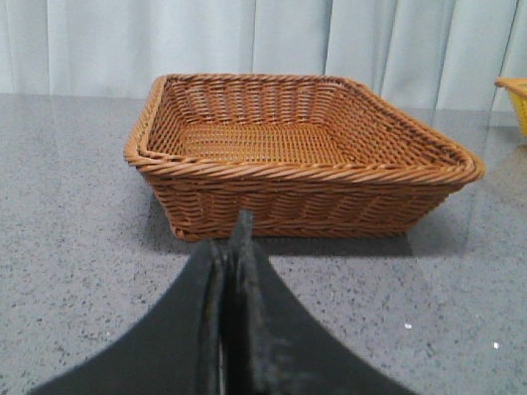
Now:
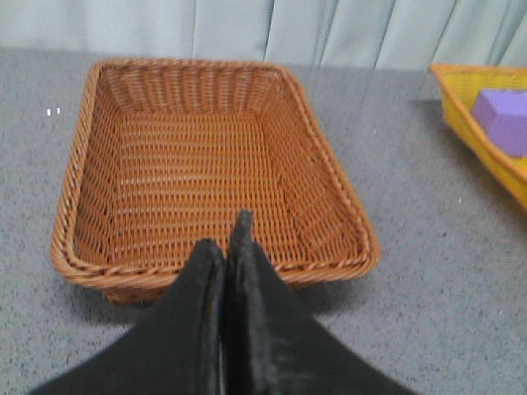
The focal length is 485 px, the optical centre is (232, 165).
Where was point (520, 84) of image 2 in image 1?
out of view
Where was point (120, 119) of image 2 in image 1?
[184, 126]
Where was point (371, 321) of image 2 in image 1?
[486, 262]
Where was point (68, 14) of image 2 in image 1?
[137, 63]
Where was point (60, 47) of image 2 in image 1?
[126, 96]
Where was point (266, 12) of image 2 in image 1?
[321, 54]
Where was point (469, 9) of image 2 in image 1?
[525, 44]
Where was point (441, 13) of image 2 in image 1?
[496, 49]
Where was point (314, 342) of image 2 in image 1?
on the gripper
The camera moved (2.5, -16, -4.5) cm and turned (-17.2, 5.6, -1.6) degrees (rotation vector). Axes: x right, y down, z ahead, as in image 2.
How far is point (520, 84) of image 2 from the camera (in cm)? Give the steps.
Same point in image 1: out of view, so can't triangulate
Depth ≈ 68.2 cm
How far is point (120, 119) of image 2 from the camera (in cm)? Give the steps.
Same point in image 1: (184, 126)
Lens distortion: small
Without the rotation = (184, 126) rotated by (17.2, -5.6, 1.6) degrees = (133, -33)
Parallax in y = -33 - 119 = -152 px
Pixels from centre = -33 - 165 = -198 px
Depth = (focal length × move down - pixels from centre × move ahead) / parallax = (485 × (-16) - (-198) × (-4.5)) / (-152) = (-7760 - 891) / (-152) = -8651 / (-152) = 56.9 cm
